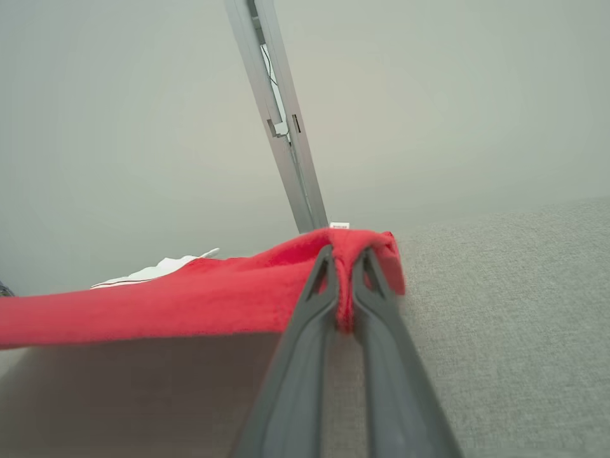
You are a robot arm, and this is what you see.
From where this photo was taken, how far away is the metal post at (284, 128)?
In this image, the depth of the metal post at (284, 128) is roughly 25.3 in.
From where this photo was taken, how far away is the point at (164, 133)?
In this image, the depth of the point at (164, 133) is roughly 27.2 in.
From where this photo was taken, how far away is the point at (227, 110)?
In this image, the depth of the point at (227, 110) is roughly 25.3 in.
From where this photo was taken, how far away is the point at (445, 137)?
In this image, the depth of the point at (445, 137) is roughly 23.1 in.
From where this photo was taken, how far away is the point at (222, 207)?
In this image, the depth of the point at (222, 207) is roughly 29.6 in.
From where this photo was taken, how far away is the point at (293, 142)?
In this image, the depth of the point at (293, 142) is roughly 25.7 in.
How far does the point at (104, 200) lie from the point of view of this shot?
Along the camera's viewing axis, the point at (104, 200) is 31.4 in out.
